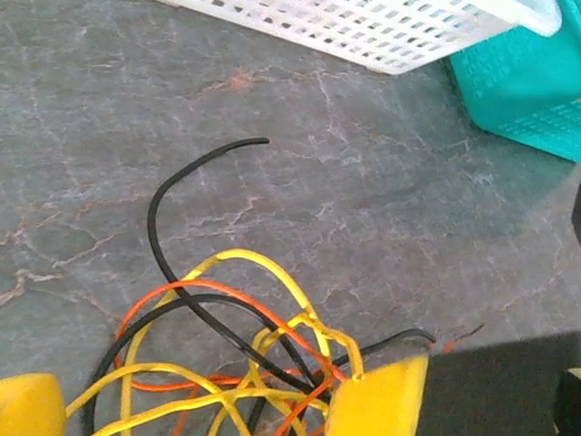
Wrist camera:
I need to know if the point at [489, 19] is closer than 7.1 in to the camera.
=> No
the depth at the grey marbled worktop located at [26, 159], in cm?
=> About 19.3 cm
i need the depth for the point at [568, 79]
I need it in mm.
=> About 308 mm
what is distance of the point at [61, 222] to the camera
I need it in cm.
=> About 19.1 cm
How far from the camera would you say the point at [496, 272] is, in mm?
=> About 337 mm
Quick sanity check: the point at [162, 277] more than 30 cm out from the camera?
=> No
